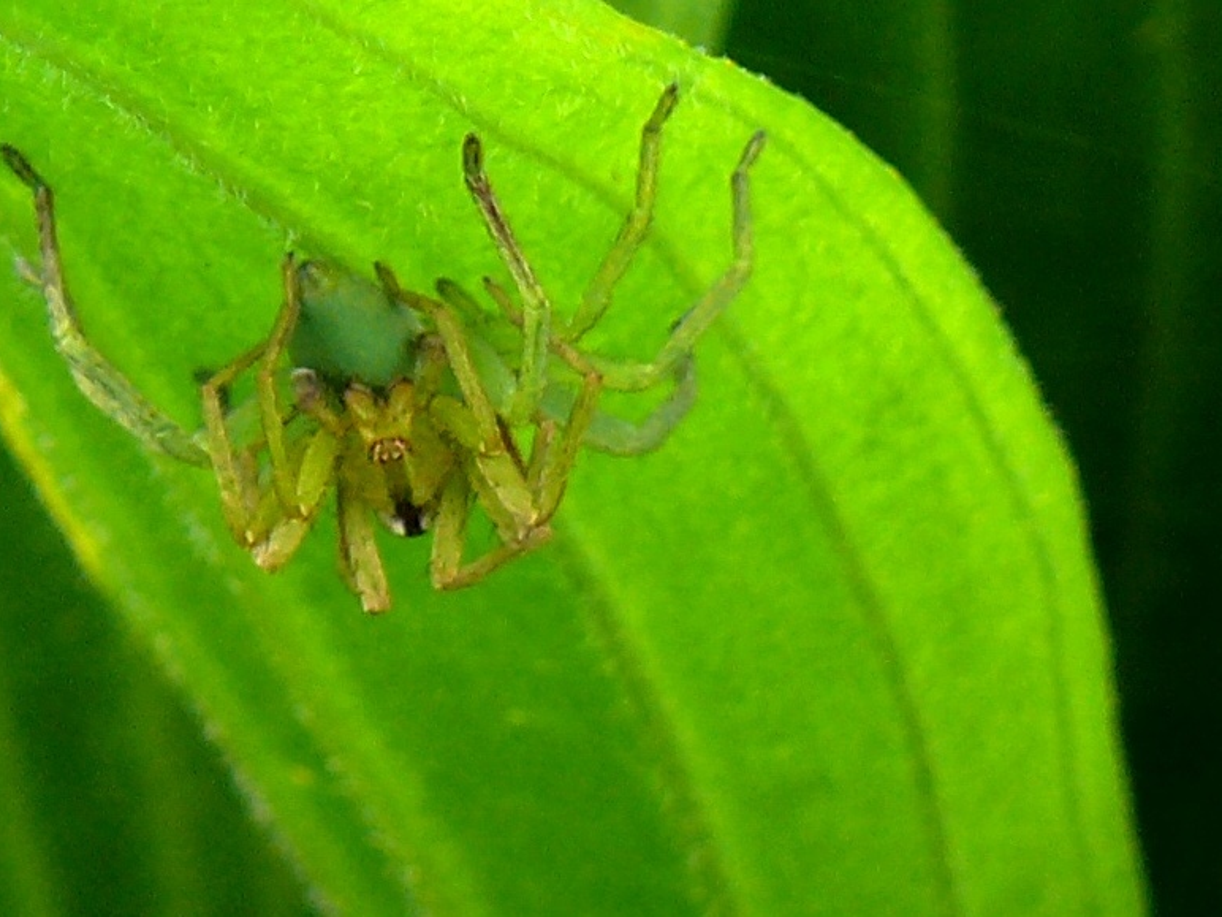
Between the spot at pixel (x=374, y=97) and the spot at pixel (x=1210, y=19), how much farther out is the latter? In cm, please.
Depth difference is 3.5 centimeters.
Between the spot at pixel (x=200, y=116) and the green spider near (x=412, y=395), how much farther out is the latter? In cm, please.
Depth difference is 3.4 centimeters.
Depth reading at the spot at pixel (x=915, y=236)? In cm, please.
11.3 centimeters or so.
